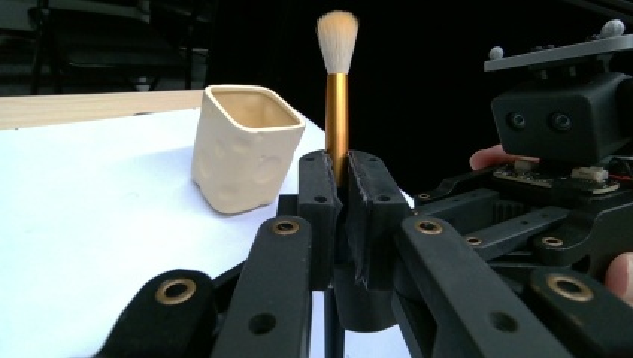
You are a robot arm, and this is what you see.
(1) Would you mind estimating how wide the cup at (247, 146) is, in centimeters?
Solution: 9.8 centimeters
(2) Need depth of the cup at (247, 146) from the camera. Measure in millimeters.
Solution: 281 millimeters
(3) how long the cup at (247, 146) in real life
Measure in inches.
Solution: 5.4 inches
